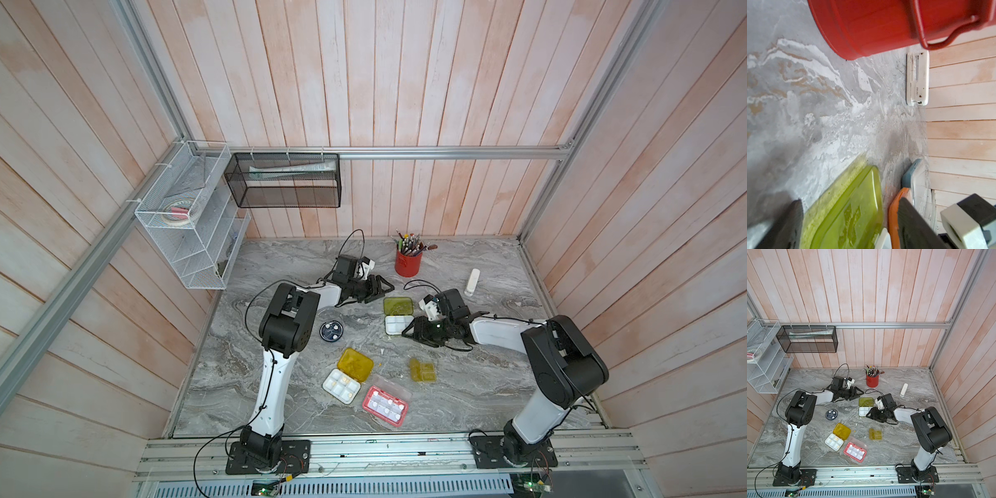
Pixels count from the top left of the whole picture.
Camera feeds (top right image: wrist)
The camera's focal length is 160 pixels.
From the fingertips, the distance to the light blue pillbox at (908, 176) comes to 20.5 cm.
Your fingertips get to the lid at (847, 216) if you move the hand 0.1 cm to the left, 4.9 cm down and 2.5 cm forward.
